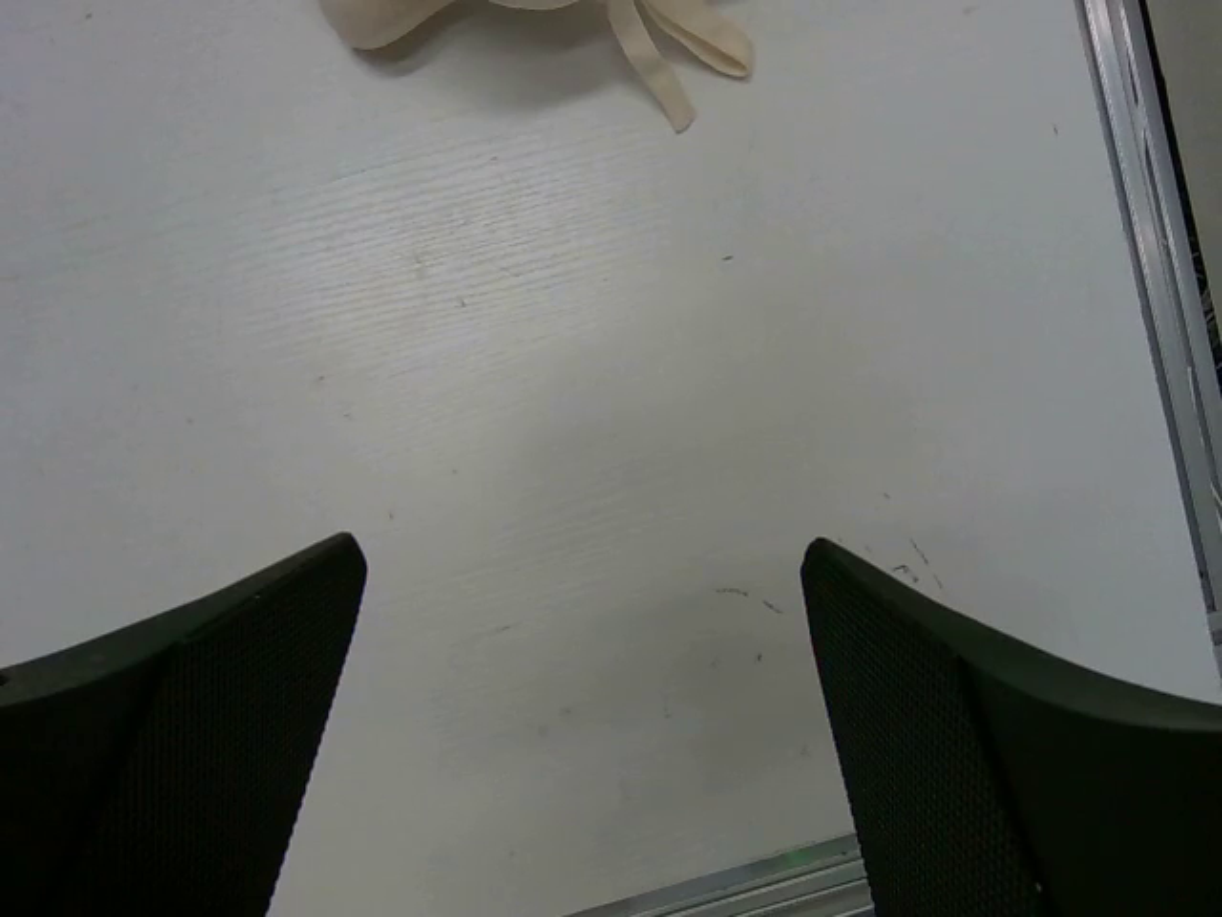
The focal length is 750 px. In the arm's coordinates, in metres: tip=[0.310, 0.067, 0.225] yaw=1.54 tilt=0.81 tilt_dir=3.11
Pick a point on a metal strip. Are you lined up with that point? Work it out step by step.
Metal strip: at (1156, 176)
Where the gripper would land if it went straight down: (595, 472)
Gap right in the picture ≈ 0.273 m
Gap up in the picture ≈ 0.147 m
Picture right, in the arm's axes = (cos(yaw), sin(yaw)) = (cos(1.54), sin(1.54)) = (0.031, 1.000)
Picture up, in the arm's axes = (-sin(yaw), cos(yaw)) = (-1.000, 0.031)
Move = gap right × picture right + gap up × picture up = 0.273 × (0.031, 1.000) + 0.147 × (-1.000, 0.031) = (-0.139, 0.278) m
Goal = tip + move = (0.310, 0.067) + (-0.139, 0.278) = (0.171, 0.345) m
Length of the move = √((-0.139)² + 0.278²) = 0.311 m
Lined up (within 0.02 m)? 0.311 ≥ 0.02, so no
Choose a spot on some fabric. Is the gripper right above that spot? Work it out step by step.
Fabric: at (711, 39)
Where the gripper would land if it went straight down: (595, 472)
Gap right in the picture ≈ 0.052 m
Gap up in the picture ≈ 0.203 m
Picture right, in the arm's axes = (cos(yaw), sin(yaw)) = (cos(1.54), sin(1.54)) = (0.031, 1.000)
Picture up, in the arm's axes = (-sin(yaw), cos(yaw)) = (-1.000, 0.031)
Move = gap right × picture right + gap up × picture up = 0.052 × (0.031, 1.000) + 0.203 × (-1.000, 0.031) = (-0.201, 0.058) m
Goal = tip + move = (0.310, 0.067) + (-0.201, 0.058) = (0.109, 0.125) m
Length of the move = √((-0.201)² + 0.058²) = 0.209 m
Lined up (within 0.02 m)? 0.209 ≥ 0.02, so no
